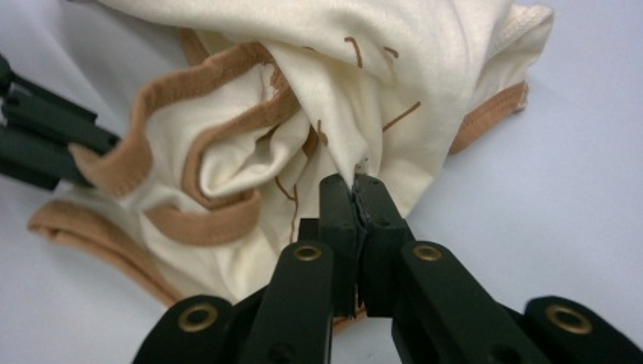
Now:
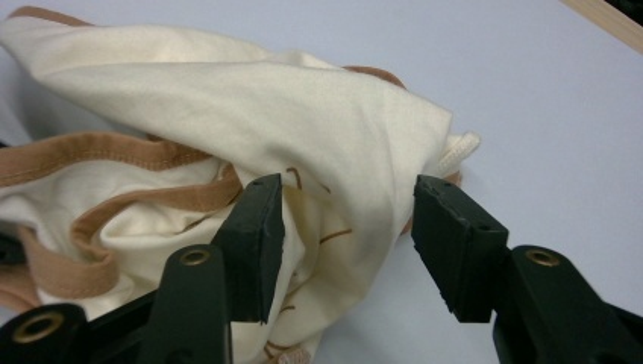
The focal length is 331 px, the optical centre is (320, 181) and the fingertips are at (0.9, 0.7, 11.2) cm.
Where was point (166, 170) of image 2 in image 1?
[215, 91]
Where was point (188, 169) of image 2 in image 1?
[235, 85]
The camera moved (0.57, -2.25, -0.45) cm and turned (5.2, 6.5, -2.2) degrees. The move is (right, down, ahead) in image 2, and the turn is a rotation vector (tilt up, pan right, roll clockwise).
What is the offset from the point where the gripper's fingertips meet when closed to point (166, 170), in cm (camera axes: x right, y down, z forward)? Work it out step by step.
In image 1: (215, 91)
Lens distortion: small
With the camera's turn undone = (215, 91) rotated by (-5.2, -6.5, 2.2) degrees = (178, 115)
Disparity in y = 115 - 170 = -55 px
Pixels from centre = 115 - 181 = -66 px
Depth = (focal length · move down - pixels from centre · move ahead) / disparity = (331 · (-2.25) - (-66) · (-0.45)) / (-55) = (-744.75 - 29.7) / (-55) = -774.45 / (-55) = 14.1 cm
Right of the camera = (x - centre x) · depth / focal length = (166 - 320) · 14.1 / 331 = -6.6 cm
Down from the camera = (y - centre y) · depth / focal length = (170 - 181) · 14.1 / 331 = -0.5 cm
From the fingertips = (right, down, depth) - fingertips = (-6.6, -0.5, 14.1) - (0.9, 0.7, 11.2) = (-7.5, -1.2, 2.9) cm
Would the fingertips close on that exact spot? no
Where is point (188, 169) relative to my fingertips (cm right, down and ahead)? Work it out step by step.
In image 1: (235, 85)
Lens distortion: small
With the camera's turn undone = (235, 85) rotated by (-5.2, -6.5, 2.2) degrees = (199, 110)
Disparity in y = 110 - 169 = -59 px
Pixels from centre = 110 - 181 = -71 px
Depth = (focal length · move down - pixels from centre · move ahead) / disparity = (331 · (-2.25) - (-71) · (-0.45)) / (-59) = (-744.75 - 31.95) / (-59) = -776.7 / (-59) = 13.2 cm
Right of the camera = (x - centre x) · depth / focal length = (188 - 320) · 13.2 / 331 = -5.3 cm
Down from the camera = (y - centre y) · depth / focal length = (169 - 181) · 13.2 / 331 = -0.5 cm
From the fingertips = (right, down, depth) - fingertips = (-5.3, -0.5, 13.2) - (0.9, 0.7, 11.2) = (-6.2, -1.2, 2.0) cm
Would the fingertips close on that exact spot? no
